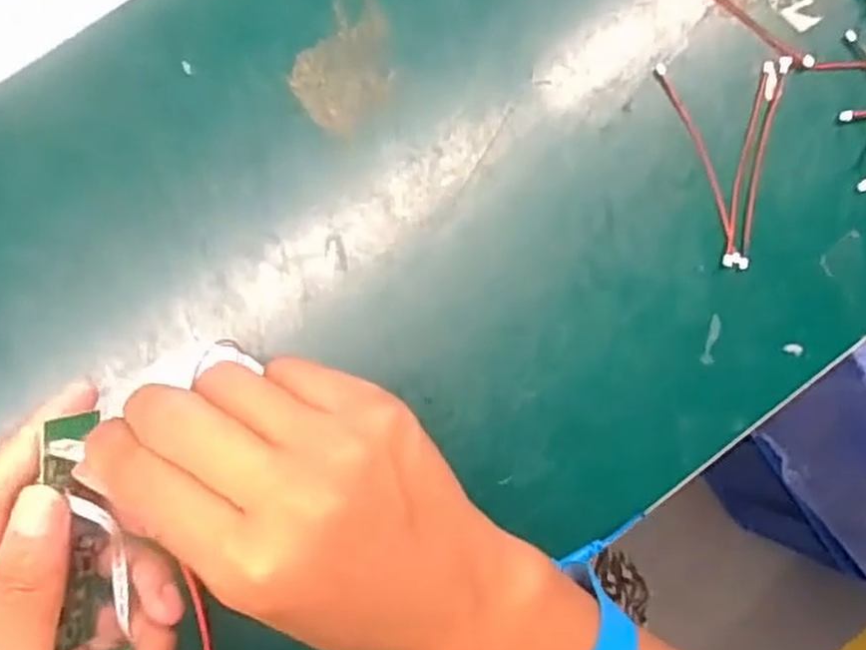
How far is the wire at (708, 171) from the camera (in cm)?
40.8
